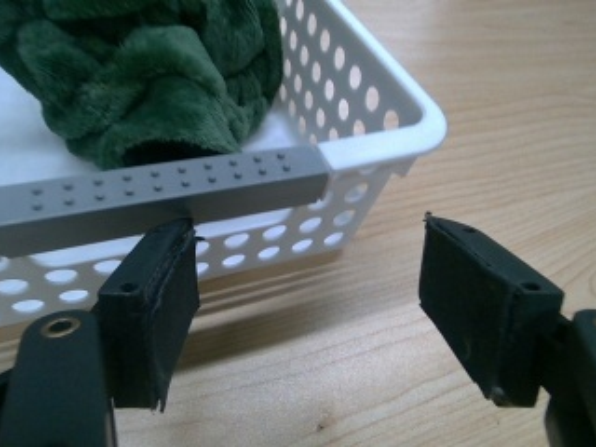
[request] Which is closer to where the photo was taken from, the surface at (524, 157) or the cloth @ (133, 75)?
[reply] The cloth @ (133, 75)
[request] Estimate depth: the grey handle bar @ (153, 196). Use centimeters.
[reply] 9.2cm
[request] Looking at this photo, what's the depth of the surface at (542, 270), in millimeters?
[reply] 197mm
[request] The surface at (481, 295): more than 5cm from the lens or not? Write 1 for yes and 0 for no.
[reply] 1
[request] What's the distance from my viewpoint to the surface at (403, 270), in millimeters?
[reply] 183mm
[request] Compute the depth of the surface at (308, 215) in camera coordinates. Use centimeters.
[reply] 14.0cm
